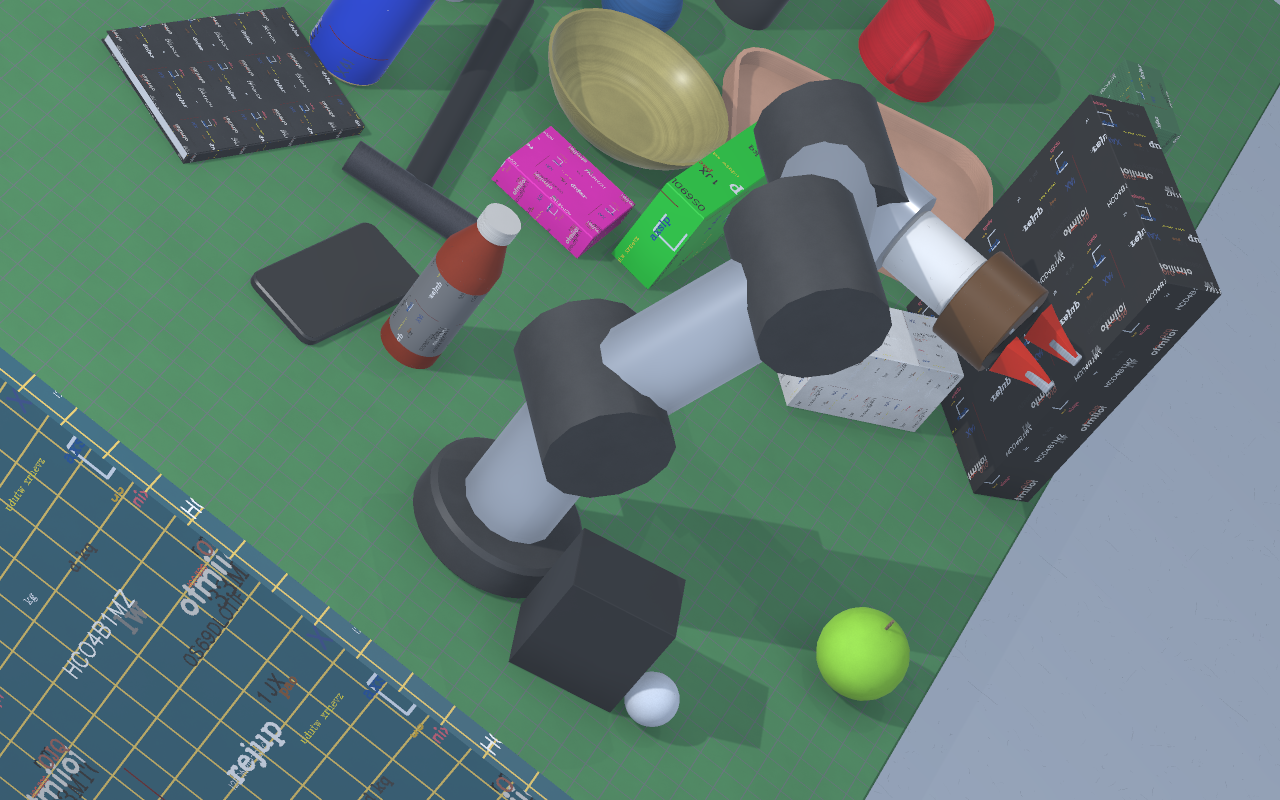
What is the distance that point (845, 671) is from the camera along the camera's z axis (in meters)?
3.238

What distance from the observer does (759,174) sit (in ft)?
11.437

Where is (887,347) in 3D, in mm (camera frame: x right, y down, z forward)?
(197, -42, 3452)

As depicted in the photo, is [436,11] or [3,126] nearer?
[3,126]

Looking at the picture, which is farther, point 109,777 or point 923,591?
point 923,591

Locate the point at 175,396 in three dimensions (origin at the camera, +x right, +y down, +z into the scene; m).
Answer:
(-0.332, -0.002, 3.107)

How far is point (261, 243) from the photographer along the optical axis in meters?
3.260

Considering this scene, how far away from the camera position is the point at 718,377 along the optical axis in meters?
3.040

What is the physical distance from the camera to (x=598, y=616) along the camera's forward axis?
307.0 cm

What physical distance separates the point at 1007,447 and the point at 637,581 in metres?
0.504

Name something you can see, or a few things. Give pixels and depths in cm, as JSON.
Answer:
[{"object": "phone", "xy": [335, 283], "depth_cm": 326.2}, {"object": "block", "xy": [597, 620], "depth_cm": 307.3}]

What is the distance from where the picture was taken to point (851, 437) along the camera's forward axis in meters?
3.482

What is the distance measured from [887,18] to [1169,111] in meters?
0.276

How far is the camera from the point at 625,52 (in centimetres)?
361.7

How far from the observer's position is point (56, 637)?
257.4 centimetres

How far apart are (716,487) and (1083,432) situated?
327 millimetres

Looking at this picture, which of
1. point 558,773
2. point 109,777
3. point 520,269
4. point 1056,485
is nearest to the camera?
point 109,777

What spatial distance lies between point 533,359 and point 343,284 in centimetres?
24.8
